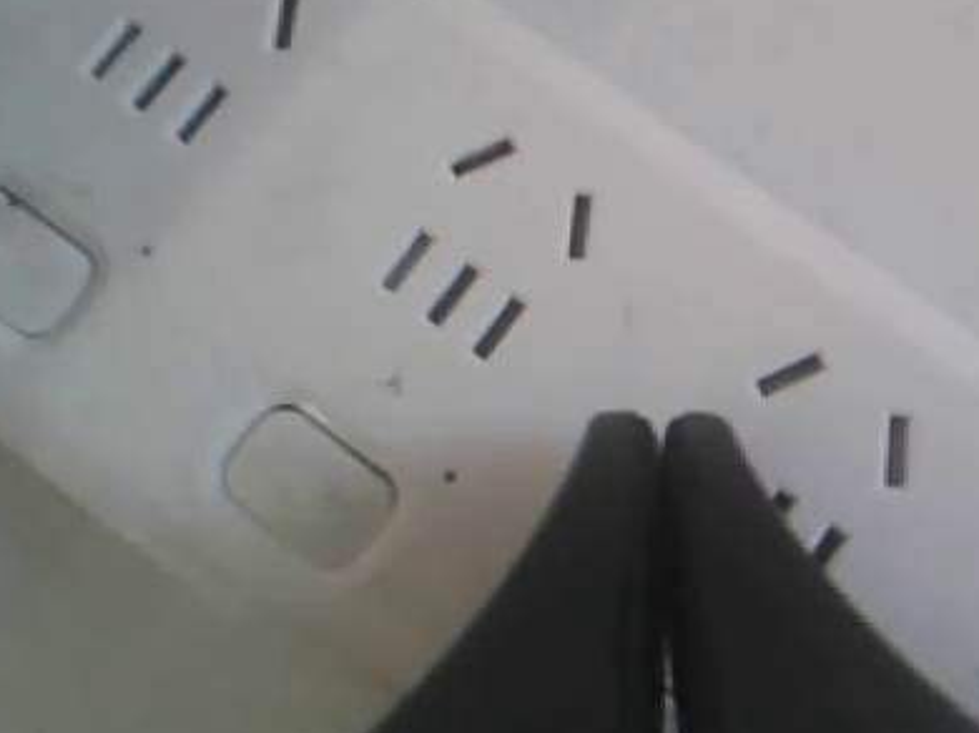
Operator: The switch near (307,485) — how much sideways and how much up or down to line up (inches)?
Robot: left by 1.4, then up by 0.0
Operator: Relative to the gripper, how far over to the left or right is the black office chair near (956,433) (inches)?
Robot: no black office chair in view
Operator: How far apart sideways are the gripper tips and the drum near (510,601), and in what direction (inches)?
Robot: drum not found
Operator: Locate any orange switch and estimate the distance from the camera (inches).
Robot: not in view
